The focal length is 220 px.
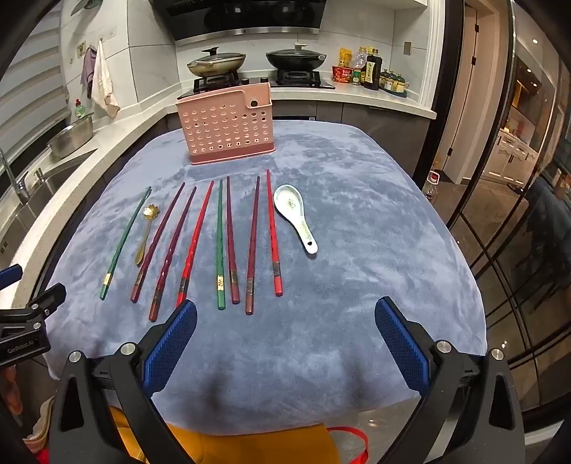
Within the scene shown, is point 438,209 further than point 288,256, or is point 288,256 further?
point 438,209

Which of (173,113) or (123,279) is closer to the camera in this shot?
(123,279)

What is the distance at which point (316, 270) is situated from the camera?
9.70 inches

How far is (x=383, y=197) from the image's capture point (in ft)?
1.086

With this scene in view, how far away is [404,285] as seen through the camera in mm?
227

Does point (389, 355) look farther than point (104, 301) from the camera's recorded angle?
No

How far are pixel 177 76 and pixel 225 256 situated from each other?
1.506 m

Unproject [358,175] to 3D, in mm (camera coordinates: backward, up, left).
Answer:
(-374, 117, -130)

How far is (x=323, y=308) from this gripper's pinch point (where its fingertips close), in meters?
0.098

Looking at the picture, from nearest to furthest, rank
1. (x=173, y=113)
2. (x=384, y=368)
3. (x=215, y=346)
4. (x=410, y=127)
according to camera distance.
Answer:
(x=384, y=368) → (x=215, y=346) → (x=173, y=113) → (x=410, y=127)

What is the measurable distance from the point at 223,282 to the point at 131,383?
0.192 metres

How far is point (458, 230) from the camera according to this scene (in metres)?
1.408

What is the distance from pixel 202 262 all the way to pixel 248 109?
298 millimetres

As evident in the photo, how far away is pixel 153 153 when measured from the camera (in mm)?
505

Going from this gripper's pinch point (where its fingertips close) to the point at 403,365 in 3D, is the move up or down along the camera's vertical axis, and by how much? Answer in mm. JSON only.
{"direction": "down", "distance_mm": 17}

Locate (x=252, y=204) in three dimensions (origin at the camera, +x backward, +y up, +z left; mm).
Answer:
(-326, 53, 51)

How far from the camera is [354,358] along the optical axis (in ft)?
0.572

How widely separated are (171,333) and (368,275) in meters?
0.213

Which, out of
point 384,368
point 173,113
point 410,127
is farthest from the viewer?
point 410,127

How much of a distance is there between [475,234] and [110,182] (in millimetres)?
1396

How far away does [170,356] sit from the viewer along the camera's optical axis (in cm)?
7.5

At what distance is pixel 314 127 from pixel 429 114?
31.14 inches

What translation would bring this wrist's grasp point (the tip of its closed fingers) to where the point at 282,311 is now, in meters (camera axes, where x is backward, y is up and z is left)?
(-0.085, -0.035, 0.005)

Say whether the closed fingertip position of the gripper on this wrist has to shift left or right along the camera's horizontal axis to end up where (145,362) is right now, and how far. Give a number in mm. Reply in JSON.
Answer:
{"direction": "left", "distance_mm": 52}

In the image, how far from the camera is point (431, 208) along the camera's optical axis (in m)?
0.322

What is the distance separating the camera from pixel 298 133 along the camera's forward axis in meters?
0.518

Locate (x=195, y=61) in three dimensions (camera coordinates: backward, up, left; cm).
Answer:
(-77.9, 91.4, 46.8)
